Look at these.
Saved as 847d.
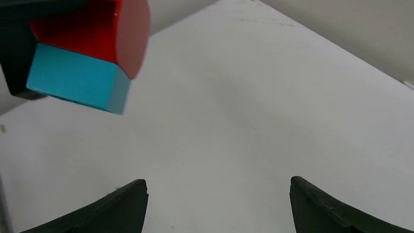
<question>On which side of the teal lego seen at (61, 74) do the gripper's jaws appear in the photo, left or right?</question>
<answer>right</answer>
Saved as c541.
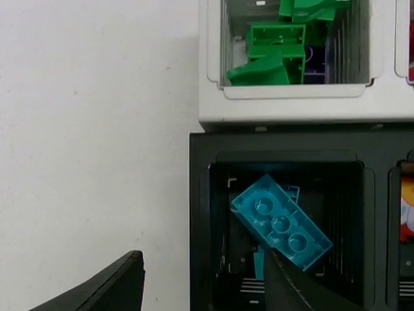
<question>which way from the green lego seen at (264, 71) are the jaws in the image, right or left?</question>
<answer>left</answer>
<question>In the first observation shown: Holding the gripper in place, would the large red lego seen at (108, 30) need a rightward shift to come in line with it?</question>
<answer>Yes.</answer>
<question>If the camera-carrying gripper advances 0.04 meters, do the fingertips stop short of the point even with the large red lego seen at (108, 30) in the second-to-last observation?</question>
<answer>No.</answer>
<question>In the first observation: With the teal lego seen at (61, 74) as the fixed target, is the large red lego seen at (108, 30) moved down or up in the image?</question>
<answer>down</answer>
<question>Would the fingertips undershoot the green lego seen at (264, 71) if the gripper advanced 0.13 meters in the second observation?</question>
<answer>No.</answer>
